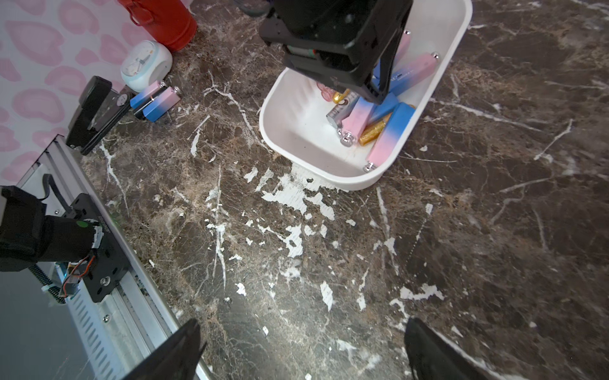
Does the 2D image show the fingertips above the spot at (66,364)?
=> Yes.
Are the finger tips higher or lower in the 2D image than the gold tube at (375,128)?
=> In the 2D image, the finger tips appear lower than the gold tube at (375,128).
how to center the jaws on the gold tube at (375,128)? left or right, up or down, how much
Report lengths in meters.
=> The alignment correction needed for the gold tube at (375,128) in the tool frame is 0.088 m to the right and 0.034 m up.
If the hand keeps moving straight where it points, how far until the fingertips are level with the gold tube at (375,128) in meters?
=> Depth-wise, along the approach, the gold tube at (375,128) lies in front of the fingers by 0.204 m.
